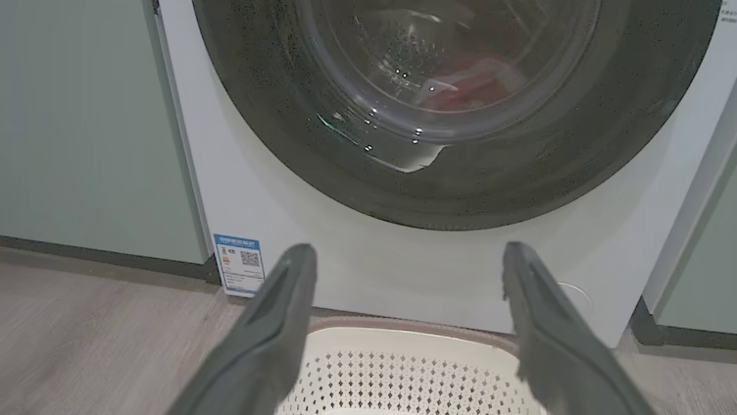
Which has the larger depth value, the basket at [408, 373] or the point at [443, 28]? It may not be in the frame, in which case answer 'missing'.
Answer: basket at [408, 373]
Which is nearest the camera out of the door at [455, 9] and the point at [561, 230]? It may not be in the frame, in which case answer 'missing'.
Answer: door at [455, 9]
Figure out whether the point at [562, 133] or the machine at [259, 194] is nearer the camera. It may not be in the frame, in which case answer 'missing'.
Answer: point at [562, 133]
